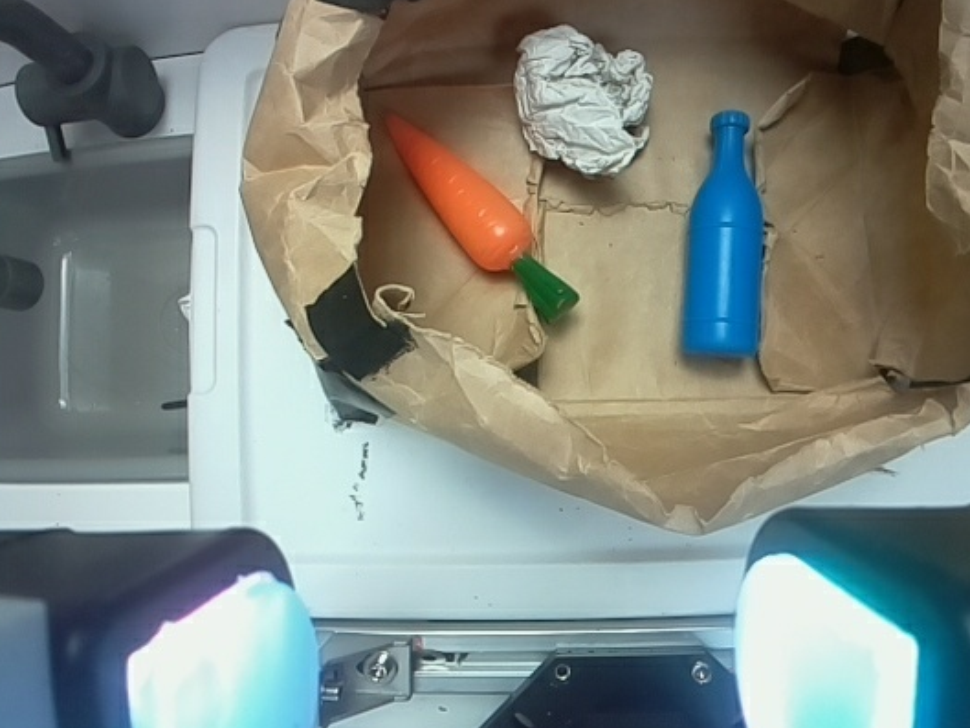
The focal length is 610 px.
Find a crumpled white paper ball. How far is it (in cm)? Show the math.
Location: (580, 94)
Endpoints: (576, 170), (586, 35)
Apparent size = sqrt((586 - 576)^2 + (170 - 35)^2) = 135 px
True size ≈ 5.7 cm
Distance from the camera = focal length * true size / apparent size = 610 * 5.7 / 135 = 25.8 cm
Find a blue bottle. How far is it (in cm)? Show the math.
Location: (725, 244)
Endpoints: (719, 356), (732, 110)
Apparent size = sqrt((732 - 719)^2 + (356 - 110)^2) = 246 px
True size ≈ 10.9 cm
Distance from the camera = focal length * true size / apparent size = 610 * 10.9 / 246 = 27.0 cm
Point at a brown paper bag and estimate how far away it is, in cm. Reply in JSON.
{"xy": [310, 143], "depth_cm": 18.8}
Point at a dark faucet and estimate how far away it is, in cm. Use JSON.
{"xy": [72, 79], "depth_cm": 27.8}
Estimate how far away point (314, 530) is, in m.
0.284
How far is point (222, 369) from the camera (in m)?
0.291
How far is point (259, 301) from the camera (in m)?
0.292
